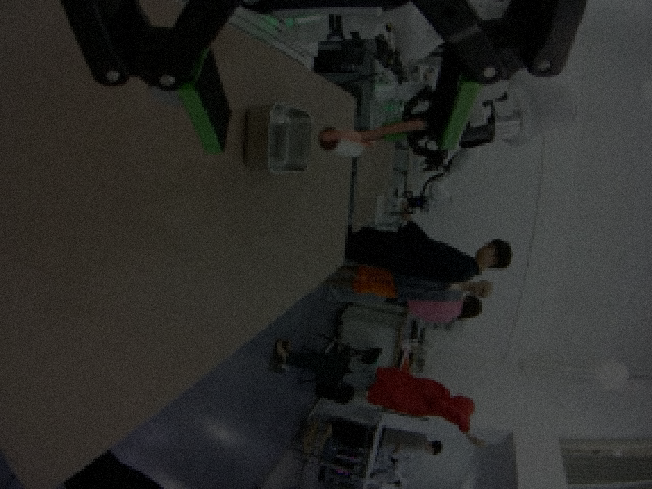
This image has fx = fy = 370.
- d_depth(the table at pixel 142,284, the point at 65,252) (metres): 0.12
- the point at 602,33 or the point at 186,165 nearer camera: point at 186,165
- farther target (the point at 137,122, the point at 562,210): point at 562,210
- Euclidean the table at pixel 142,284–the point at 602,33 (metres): 5.47
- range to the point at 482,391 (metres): 4.01
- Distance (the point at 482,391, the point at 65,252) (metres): 4.69
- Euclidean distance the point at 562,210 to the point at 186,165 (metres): 4.58
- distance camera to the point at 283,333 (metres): 2.94
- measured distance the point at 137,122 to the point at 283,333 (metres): 2.70
